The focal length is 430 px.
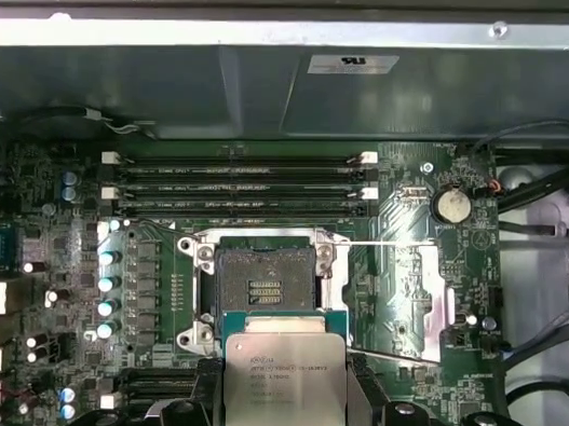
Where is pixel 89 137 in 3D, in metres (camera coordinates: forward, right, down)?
(0.248, -0.116, -0.045)

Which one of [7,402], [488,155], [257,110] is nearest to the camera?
[257,110]

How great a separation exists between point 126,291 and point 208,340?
0.056 metres

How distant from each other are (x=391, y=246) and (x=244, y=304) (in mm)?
94

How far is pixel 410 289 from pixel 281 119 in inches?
5.07

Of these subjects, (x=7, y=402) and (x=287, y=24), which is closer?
(x=287, y=24)

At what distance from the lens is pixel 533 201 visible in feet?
0.924

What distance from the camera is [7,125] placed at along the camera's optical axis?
203 millimetres

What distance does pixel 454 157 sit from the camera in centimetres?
26.9

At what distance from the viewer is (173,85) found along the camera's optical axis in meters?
0.171

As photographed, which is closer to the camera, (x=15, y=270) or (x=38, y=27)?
(x=38, y=27)

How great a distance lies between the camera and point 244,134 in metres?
0.249

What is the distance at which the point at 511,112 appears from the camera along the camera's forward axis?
0.698 ft

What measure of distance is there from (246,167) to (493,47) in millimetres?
162

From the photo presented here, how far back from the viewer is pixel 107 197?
0.232 meters

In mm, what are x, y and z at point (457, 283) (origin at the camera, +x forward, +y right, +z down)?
(265, 104, 42)

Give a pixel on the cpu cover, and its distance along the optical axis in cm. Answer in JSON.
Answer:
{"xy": [434, 305], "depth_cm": 21.4}

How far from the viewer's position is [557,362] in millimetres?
281
